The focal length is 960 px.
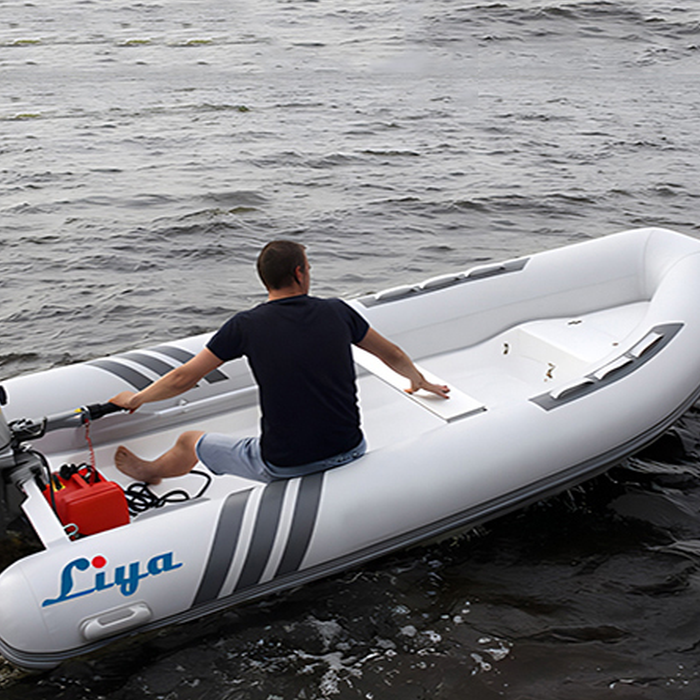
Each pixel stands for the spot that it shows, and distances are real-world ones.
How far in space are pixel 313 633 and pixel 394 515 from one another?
52cm

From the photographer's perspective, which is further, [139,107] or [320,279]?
[139,107]

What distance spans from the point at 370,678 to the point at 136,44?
11.8 m

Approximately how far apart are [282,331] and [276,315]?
0.19ft

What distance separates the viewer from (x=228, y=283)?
660 centimetres

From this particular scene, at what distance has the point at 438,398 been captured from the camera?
3942 millimetres

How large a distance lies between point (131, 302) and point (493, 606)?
3.62 metres

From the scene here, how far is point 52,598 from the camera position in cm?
295

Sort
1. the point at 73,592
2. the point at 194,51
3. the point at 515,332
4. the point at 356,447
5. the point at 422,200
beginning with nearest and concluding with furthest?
the point at 73,592 < the point at 356,447 < the point at 515,332 < the point at 422,200 < the point at 194,51

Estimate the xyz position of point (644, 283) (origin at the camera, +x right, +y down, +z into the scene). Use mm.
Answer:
(1578, -351, 5297)

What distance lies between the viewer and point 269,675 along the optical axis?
3.16m

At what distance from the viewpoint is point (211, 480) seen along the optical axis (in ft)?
12.8

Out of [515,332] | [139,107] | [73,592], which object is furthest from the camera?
[139,107]

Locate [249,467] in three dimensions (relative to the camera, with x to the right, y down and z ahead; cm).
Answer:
(-38, 44, 355)

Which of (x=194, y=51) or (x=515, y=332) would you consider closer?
(x=515, y=332)

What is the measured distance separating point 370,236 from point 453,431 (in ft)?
12.7

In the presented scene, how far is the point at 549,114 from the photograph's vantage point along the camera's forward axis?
10313mm

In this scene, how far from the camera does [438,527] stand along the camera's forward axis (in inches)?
144

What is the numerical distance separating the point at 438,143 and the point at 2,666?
7.35 m

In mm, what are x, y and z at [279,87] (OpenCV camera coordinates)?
(-831, -3051, 11325)

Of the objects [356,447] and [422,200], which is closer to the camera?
[356,447]

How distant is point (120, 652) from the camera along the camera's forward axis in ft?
10.6

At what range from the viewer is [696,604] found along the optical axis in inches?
140
